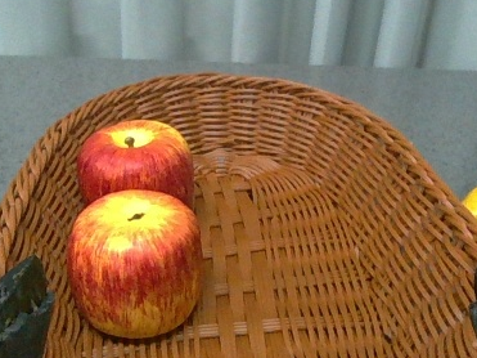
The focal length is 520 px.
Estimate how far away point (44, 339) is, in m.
0.096
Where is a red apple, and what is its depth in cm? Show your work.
Position in the image: (133, 153)
Edge pixels: (77, 160), (192, 164)
Span in pixels = sqrt((192 - 77)**2 + (164 - 160)**2) = 115 px
True span ~ 6.8 cm
Depth = focal length * true span / span in pixels = 520 * 6.8 / 115 = 30.7 cm
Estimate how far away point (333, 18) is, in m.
0.632
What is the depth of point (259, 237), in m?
0.331
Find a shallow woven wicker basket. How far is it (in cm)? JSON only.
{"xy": [327, 341], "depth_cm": 26.0}
